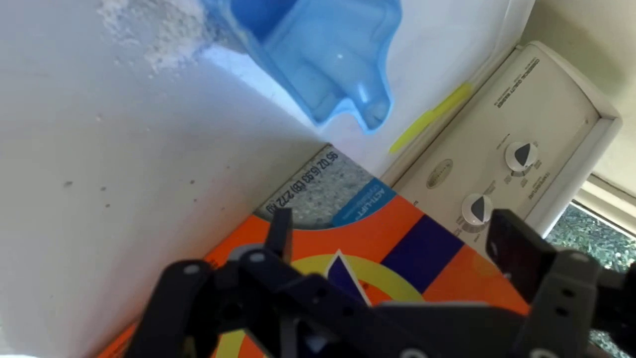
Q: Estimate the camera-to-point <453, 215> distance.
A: 45.4 cm.
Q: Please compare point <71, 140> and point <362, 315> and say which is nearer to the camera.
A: Point <362, 315>.
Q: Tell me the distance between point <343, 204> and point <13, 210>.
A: 17.0 cm.
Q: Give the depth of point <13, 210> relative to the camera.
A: 13.5 cm.
